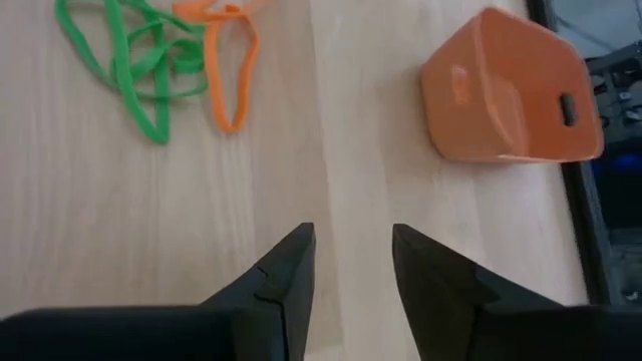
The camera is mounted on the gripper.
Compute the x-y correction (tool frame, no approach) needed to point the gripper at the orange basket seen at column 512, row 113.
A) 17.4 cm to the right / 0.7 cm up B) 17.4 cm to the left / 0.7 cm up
A)
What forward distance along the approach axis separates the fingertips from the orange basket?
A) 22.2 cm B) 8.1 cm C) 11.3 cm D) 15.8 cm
A)
